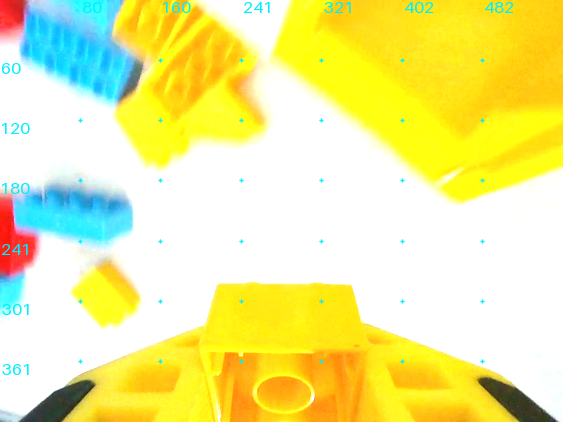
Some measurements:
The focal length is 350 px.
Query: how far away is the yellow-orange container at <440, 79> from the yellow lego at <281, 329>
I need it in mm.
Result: 171
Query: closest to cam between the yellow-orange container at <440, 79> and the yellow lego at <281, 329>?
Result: yellow lego
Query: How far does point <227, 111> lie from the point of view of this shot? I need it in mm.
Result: 178
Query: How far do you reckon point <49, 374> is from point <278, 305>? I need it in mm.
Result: 307
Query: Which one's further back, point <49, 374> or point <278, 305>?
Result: point <49, 374>
